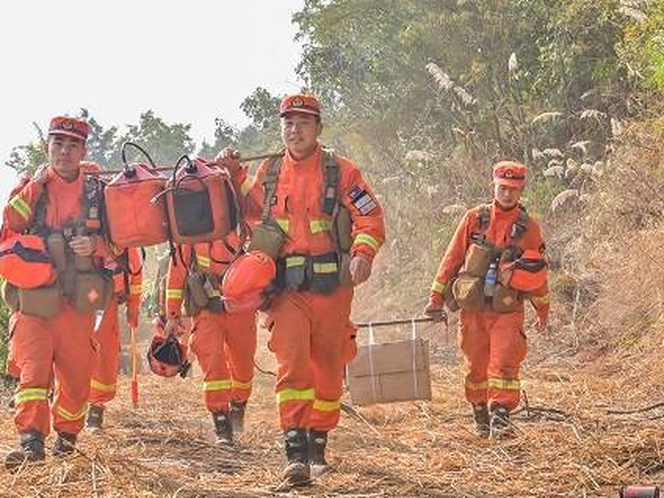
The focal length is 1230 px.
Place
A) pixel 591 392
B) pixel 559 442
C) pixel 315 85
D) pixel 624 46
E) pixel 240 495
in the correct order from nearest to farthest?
pixel 240 495 < pixel 559 442 < pixel 591 392 < pixel 624 46 < pixel 315 85

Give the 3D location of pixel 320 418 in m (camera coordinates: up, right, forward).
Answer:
(-1.01, -0.07, 7.36)

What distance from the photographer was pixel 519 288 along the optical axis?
29.0 ft

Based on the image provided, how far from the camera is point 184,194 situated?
23.7ft

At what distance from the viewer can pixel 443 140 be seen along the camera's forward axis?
27507mm

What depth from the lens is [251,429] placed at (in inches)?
407

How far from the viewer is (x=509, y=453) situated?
804 centimetres

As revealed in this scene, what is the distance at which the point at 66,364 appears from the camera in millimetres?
7515

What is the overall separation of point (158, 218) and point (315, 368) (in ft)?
4.26

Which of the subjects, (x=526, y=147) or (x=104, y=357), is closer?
(x=104, y=357)

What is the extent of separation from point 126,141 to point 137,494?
2.49 meters

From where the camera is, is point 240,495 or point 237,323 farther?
point 237,323

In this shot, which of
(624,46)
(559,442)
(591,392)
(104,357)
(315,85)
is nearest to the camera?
(559,442)

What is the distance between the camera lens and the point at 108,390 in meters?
9.81

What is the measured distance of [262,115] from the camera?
42532 millimetres

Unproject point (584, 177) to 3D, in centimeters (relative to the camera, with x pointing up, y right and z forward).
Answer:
(121, 430, 2108)

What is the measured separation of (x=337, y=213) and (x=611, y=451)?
7.25 ft

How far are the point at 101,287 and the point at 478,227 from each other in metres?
3.01

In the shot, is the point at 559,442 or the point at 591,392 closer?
the point at 559,442

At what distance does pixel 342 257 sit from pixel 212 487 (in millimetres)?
1542

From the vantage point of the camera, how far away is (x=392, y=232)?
91.2 feet

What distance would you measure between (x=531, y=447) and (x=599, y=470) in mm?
1051

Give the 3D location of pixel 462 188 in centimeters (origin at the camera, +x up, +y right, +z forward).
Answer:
(114, 246, 2333)
